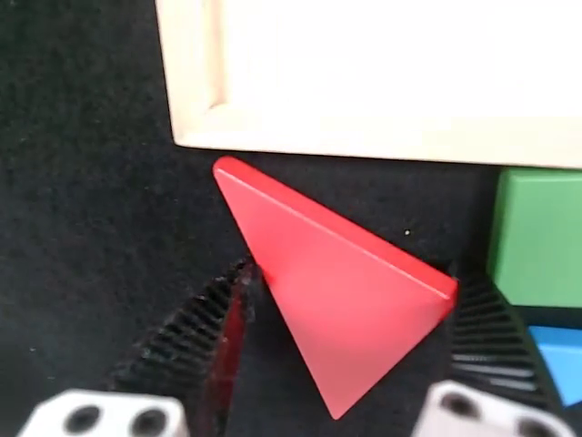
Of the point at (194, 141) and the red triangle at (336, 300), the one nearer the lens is the point at (194, 141).
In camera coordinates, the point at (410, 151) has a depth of 97 mm.
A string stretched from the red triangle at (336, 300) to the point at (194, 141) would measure 64 mm.
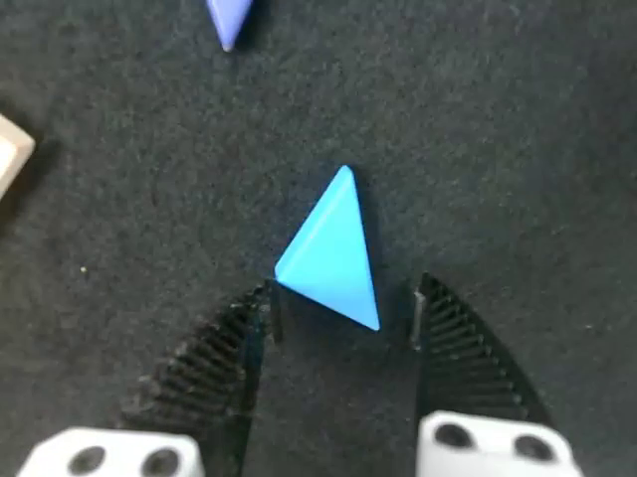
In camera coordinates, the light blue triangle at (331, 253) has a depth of 120 mm.
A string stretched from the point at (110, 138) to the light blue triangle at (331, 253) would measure 63 mm.
